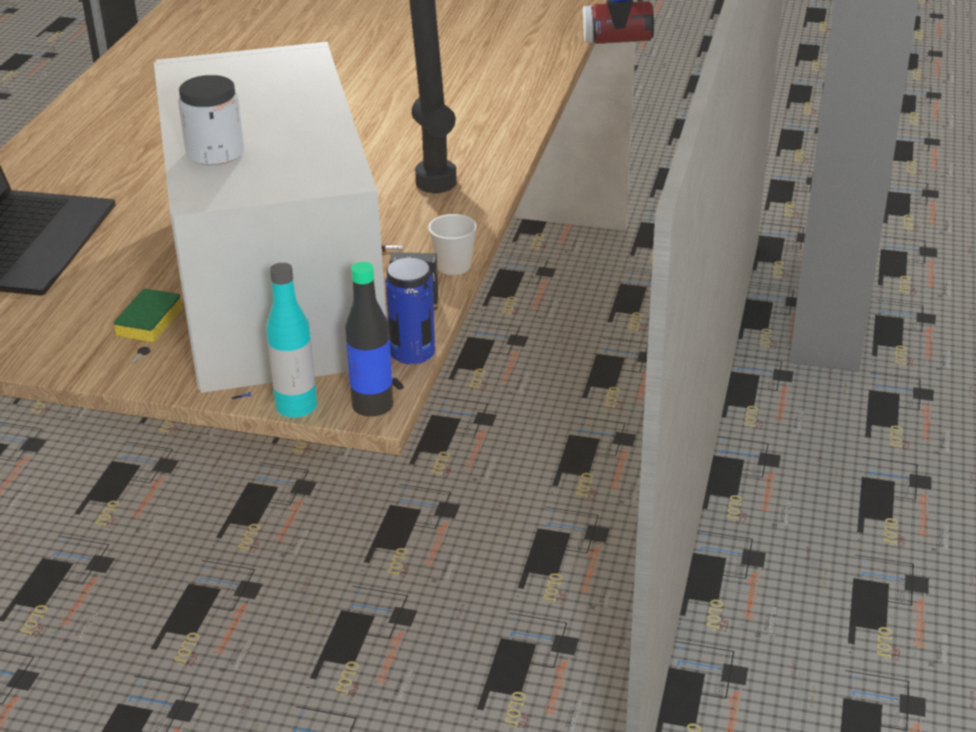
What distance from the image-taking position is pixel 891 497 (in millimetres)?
3151

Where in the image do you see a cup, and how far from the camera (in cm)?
(453, 242), 239.8 cm

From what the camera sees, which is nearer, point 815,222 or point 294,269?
point 294,269

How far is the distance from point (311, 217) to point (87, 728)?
3.746ft

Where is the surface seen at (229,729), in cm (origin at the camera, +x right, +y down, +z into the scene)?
(-45.8, 64.3, 267.2)

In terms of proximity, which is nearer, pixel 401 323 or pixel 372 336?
pixel 372 336

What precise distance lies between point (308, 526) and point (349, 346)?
109.1cm

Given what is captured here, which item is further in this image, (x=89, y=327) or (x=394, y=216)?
(x=394, y=216)

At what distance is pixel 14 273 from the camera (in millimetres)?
2449

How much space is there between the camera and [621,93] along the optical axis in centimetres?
382.0

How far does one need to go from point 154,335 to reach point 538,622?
988 millimetres

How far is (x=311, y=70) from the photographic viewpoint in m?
2.392

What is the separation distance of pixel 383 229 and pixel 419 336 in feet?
1.343

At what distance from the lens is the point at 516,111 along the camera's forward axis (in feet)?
9.590

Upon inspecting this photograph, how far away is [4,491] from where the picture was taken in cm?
321.0

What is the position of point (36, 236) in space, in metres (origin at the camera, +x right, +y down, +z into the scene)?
(-0.759, -0.217, 2.539)

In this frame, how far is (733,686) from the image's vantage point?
2.735 meters

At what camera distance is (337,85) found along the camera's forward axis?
7.696ft
